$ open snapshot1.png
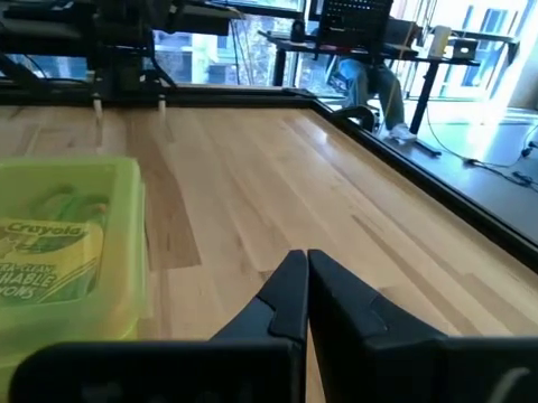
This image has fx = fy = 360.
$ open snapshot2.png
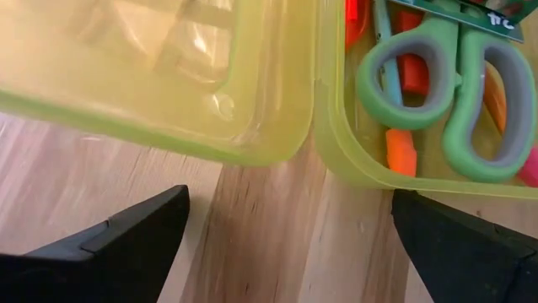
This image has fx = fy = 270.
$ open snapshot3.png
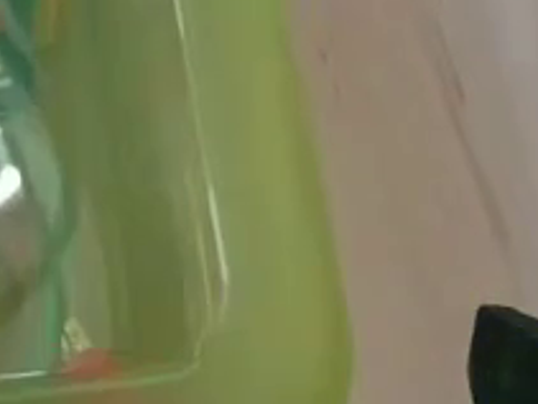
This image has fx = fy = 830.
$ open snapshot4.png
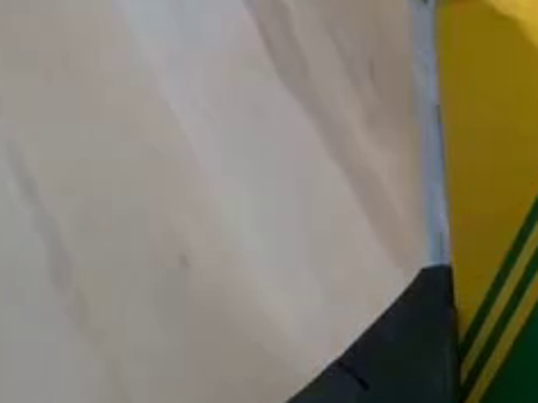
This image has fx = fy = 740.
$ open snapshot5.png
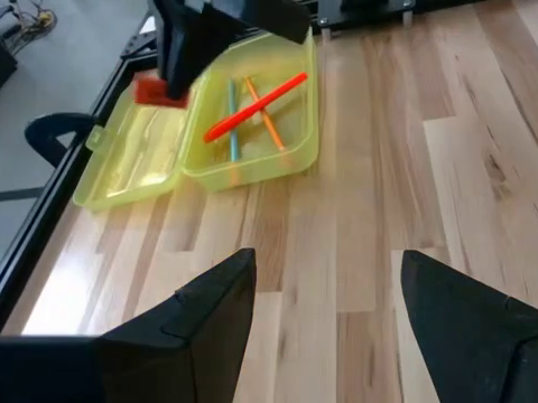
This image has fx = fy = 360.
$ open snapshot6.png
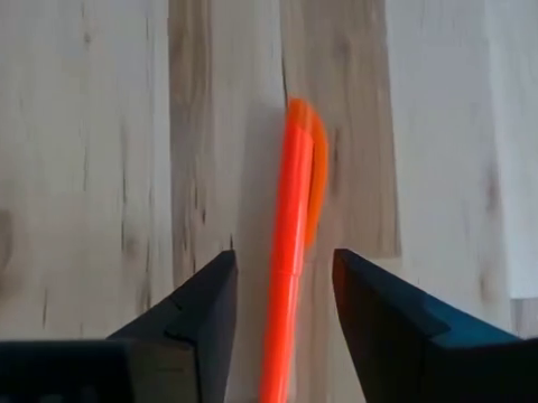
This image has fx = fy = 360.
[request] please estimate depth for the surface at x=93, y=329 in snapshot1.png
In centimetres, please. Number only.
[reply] 19
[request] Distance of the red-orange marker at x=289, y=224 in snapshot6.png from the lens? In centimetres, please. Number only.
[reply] 13
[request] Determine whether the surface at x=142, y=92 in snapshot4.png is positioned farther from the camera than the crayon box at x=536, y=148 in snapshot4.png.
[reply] yep
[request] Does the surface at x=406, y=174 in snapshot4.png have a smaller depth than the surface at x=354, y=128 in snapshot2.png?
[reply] nope
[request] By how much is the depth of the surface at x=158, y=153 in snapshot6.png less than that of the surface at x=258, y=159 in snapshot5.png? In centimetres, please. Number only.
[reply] 21
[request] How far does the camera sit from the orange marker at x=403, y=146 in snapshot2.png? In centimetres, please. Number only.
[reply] 11
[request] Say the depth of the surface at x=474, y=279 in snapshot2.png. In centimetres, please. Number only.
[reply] 7
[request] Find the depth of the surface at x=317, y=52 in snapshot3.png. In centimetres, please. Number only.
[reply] 21
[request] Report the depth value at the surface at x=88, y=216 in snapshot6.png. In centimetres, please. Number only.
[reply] 13
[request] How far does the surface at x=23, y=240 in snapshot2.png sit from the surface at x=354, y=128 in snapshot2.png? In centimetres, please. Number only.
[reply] 14
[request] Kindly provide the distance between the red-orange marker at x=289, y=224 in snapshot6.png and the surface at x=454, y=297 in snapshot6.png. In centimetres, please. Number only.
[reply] 7
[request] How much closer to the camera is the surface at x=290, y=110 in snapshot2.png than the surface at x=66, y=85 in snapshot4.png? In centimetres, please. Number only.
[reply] 12
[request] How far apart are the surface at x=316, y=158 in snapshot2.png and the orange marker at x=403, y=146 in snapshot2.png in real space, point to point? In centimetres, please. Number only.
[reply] 4
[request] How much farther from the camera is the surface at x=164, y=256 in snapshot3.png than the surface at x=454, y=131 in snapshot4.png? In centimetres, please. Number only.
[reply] 10
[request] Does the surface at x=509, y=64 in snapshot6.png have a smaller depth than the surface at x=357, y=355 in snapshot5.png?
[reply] yep
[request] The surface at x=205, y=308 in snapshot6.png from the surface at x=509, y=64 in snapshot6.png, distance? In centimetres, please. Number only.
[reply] 16
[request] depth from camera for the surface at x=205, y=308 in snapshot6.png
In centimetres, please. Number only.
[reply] 7
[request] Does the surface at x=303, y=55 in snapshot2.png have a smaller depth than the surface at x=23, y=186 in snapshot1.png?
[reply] yep
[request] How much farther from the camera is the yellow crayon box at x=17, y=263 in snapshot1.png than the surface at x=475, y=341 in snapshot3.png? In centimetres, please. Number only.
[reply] 11
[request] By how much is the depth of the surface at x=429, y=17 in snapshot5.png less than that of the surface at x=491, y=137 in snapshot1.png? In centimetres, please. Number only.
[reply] 323
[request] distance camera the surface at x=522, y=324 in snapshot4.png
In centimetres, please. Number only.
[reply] 8
